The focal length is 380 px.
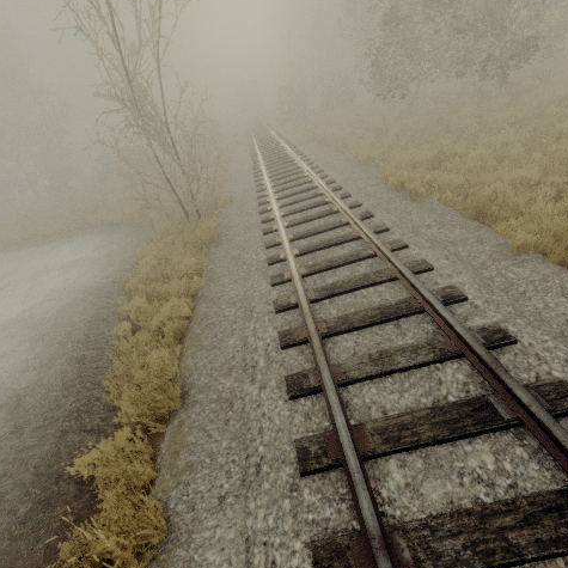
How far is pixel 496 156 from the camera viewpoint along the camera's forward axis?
1091 centimetres

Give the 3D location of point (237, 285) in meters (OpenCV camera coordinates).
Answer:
(-0.98, 0.04, 7.80)

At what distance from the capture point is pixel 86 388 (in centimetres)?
690

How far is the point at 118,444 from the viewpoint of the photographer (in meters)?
4.21

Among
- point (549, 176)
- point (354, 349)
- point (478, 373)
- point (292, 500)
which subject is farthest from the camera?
point (549, 176)

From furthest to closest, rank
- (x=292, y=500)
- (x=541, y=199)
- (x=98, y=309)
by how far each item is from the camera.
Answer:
1. (x=98, y=309)
2. (x=541, y=199)
3. (x=292, y=500)

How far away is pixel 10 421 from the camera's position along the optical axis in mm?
6607

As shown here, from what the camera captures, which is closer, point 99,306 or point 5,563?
point 5,563

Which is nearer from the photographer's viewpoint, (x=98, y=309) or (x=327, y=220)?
(x=327, y=220)

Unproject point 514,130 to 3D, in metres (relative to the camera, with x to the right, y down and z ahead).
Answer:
(7.17, -4.74, 12.87)

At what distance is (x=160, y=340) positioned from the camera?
7294 mm

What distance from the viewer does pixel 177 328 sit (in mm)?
7421

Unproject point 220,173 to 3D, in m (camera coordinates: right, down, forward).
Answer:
(-3.65, -6.16, 21.85)

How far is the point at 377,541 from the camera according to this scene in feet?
8.35

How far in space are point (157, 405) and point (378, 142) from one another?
1496 centimetres

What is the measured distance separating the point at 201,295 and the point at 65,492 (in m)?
4.26

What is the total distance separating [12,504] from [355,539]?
192 inches

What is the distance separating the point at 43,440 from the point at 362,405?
5289 millimetres

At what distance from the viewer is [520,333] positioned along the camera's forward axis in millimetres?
4344

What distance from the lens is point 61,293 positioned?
12545 mm
